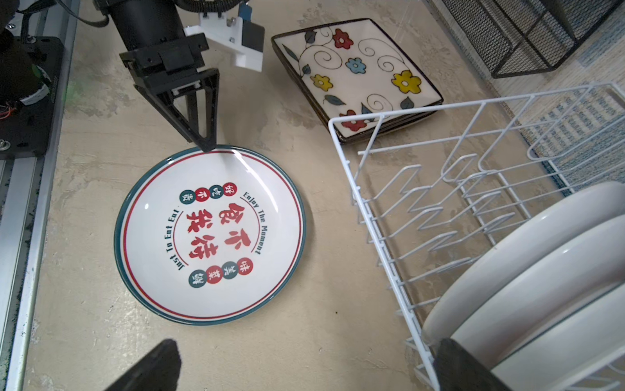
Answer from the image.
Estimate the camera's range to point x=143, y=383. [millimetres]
73 millimetres.
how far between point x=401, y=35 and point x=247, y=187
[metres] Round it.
0.48 metres.
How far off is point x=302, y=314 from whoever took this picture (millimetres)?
288 millimetres.
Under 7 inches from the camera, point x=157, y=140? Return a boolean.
False
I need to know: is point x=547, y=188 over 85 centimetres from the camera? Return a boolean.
False
